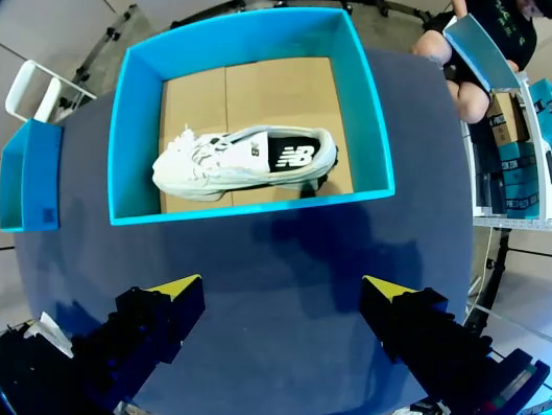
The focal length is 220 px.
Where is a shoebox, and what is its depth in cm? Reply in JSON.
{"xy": [234, 42], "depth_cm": 30.6}
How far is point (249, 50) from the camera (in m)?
0.337
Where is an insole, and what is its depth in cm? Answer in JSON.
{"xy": [290, 154], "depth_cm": 32.8}
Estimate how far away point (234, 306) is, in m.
0.370
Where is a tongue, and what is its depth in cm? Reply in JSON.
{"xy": [248, 154], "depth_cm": 26.9}
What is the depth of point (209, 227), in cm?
37.4
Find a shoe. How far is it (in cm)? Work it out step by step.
Position in the image: (199, 167)
Edges: (243, 129), (245, 187)
Apparent span = √((245 - 243)² + (187 - 129)²) = 58 px
True span ≈ 7.6 cm
Distance from the camera = focal length × true span / apparent span = 220 × 7.6 / 58 = 28.8 cm
